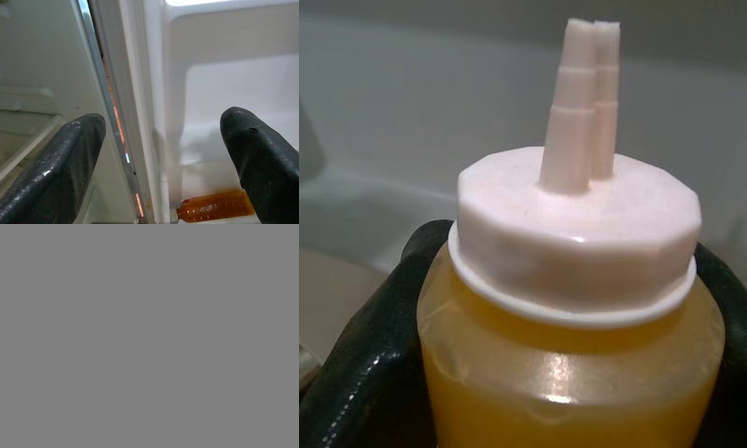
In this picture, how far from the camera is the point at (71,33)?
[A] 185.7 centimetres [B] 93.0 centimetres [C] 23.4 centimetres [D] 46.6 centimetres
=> C
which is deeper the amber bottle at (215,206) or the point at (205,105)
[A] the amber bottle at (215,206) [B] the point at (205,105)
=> A
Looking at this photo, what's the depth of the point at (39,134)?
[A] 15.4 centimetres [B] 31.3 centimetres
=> B
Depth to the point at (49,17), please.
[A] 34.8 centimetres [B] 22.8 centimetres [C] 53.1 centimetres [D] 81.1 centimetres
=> B
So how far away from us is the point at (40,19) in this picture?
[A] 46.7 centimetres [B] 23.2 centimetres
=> B
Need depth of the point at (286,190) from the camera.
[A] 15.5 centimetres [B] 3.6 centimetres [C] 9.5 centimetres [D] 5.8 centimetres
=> D
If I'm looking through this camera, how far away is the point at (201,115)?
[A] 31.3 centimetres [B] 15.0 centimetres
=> A
